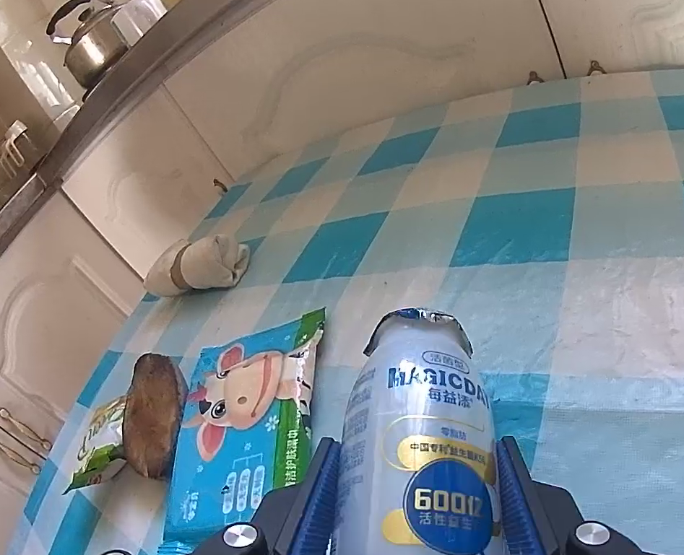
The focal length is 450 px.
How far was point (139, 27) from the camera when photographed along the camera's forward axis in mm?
530

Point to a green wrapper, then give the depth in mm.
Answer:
(99,441), 214 mm

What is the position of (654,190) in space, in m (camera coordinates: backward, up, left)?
(-0.169, 0.047, -0.143)

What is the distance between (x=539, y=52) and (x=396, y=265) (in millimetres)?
235

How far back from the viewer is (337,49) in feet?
1.232

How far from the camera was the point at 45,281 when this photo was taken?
27.65 inches

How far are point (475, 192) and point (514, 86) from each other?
163mm

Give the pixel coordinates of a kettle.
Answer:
[87,42]

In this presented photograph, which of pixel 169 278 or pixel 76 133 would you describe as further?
pixel 76 133

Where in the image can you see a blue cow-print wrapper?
(243,430)

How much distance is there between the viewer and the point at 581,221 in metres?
0.179

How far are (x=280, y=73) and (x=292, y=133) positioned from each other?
7.2 cm

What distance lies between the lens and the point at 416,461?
8.8 centimetres

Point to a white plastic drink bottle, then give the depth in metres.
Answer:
[420, 495], 0.082 metres

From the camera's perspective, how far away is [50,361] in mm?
692

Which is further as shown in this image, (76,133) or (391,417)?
(76,133)

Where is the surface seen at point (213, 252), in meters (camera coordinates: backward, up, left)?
(-0.296, 0.018, 0.088)

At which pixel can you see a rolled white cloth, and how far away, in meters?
[196,265], 0.304 meters

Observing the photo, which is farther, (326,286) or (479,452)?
(326,286)

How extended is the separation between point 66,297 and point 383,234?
735 millimetres

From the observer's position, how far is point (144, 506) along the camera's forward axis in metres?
0.193

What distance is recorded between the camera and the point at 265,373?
19.0 cm
